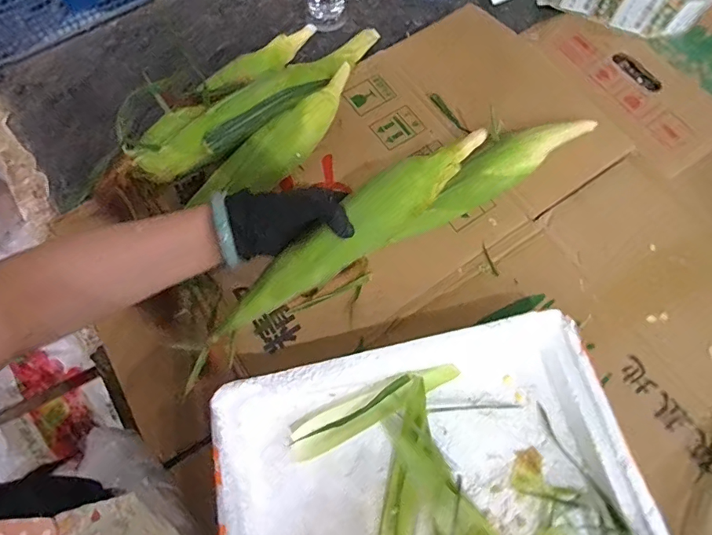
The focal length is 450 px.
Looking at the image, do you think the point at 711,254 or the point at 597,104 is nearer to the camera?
the point at 711,254

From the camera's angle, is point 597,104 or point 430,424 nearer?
point 430,424

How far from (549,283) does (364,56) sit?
40.1 centimetres

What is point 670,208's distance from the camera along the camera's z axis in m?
0.55

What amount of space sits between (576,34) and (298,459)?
67.4cm

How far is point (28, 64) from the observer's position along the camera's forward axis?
0.64m

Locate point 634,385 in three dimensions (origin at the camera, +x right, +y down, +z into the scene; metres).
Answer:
(0.288, 0.120, 0.482)

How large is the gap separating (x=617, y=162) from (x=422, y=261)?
0.930ft

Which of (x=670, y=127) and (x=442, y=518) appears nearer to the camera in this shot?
(x=442, y=518)

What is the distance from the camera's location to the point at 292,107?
1.764ft

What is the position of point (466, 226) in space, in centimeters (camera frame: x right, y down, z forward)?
(13.3, -5.1, 54.6)

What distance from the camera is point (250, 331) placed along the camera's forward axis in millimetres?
499

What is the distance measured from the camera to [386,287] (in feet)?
1.71

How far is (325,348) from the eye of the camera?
0.50 metres

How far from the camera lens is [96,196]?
1.800ft

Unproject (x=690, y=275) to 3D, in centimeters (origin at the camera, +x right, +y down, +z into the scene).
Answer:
(37.8, 0.7, 52.0)

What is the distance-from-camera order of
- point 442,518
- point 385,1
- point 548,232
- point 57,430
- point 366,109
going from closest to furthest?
point 442,518 → point 548,232 → point 366,109 → point 385,1 → point 57,430

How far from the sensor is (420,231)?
1.667 feet

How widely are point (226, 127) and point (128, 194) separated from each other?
0.15 meters

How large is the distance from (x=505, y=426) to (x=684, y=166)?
41.0 centimetres

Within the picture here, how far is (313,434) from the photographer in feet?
1.45

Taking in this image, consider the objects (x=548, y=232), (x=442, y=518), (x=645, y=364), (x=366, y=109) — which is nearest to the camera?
(x=442, y=518)

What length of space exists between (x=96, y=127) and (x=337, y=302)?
418mm
